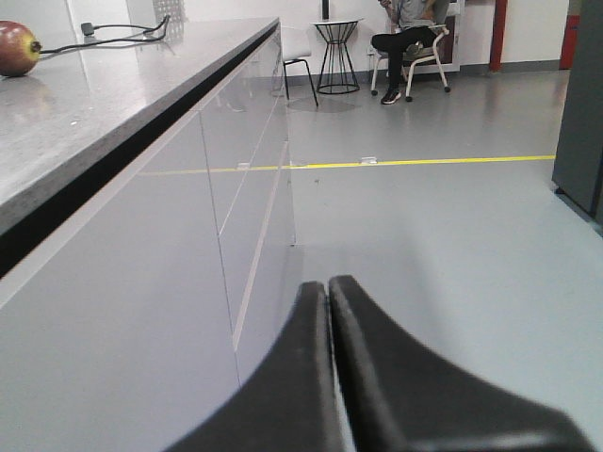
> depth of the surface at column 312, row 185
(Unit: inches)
Approx. 98.7 in.
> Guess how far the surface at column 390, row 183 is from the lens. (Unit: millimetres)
Approx. 2452 mm.
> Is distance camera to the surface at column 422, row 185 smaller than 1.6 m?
No.
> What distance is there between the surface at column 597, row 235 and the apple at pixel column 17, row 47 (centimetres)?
Approx. 199.5 cm.
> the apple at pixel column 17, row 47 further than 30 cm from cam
Yes.
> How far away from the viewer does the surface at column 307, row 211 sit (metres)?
Approx. 2.226 m.
